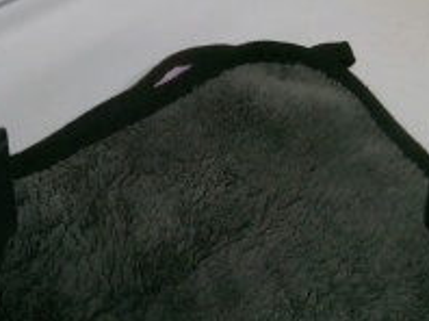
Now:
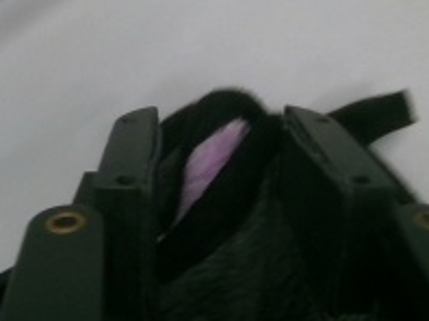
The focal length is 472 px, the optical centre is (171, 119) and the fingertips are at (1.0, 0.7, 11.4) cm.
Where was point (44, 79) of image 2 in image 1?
[91, 27]
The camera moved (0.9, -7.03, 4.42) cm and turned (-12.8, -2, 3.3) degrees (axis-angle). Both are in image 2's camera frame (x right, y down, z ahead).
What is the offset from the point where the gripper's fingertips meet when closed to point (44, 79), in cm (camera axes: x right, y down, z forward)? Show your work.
Match in image 1: (91, 27)
Lens distortion: small
Corrected for the turn = (91, 27) rotated by (12.8, 2, -3.3) degrees = (94, -84)
Parallax in y = -84 - 79 = -163 px
Pixels from centre = -84 - 119 = -203 px
Depth = (focal length × move down - pixels from centre × move ahead) / parallax = (472 × (-7.03) - (-203) × 4.42) / (-163) = (-3318.16 - (-897.26)) / (-163) = -2420.9 / (-163) = 14.9 cm
Right of the camera = (x - centre x) × depth / focal length = (44 - 171) × 14.9 / 472 = -4.0 cm
Down from the camera = (y - centre y) × depth / focal length = (79 - 119) × 14.9 / 472 = -1.3 cm
From the fingertips = (right, down, depth) - fingertips = (-4.0, -1.3, 14.9) - (1.0, 0.7, 11.4) = (-5.0, -2.0, 3.5) cm
Would the fingertips close on that exact spot? no
